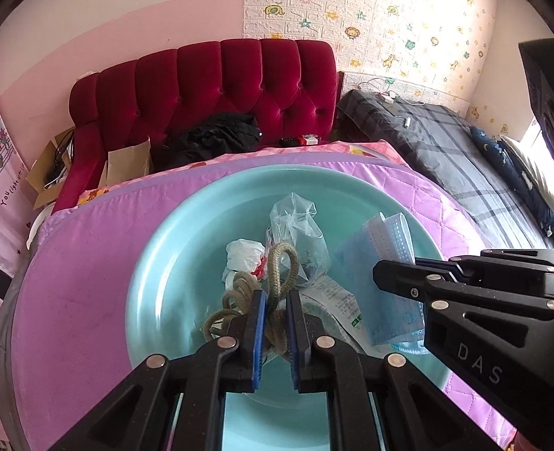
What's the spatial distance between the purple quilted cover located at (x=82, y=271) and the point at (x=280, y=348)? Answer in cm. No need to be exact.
Approximately 29 centimetres
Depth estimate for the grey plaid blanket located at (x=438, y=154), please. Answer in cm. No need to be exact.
Approximately 87 centimetres
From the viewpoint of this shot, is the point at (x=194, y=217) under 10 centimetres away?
No
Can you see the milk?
No
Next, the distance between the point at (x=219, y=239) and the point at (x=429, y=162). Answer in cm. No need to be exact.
Approximately 96 centimetres
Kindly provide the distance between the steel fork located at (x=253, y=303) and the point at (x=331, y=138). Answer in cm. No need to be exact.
There isn't a steel fork in this view.
